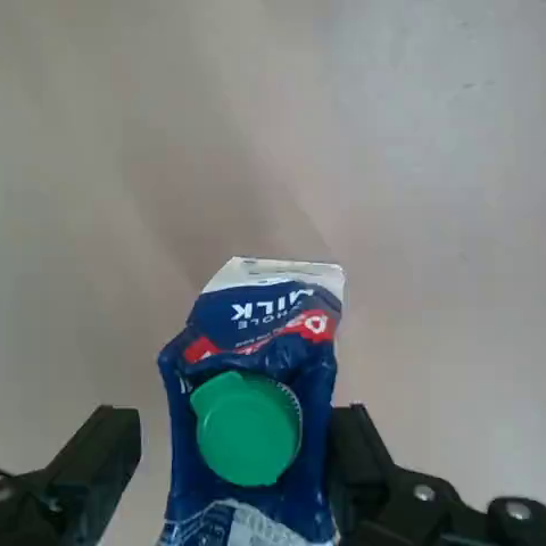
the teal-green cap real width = 0.03 m
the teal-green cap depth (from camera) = 0.13 m
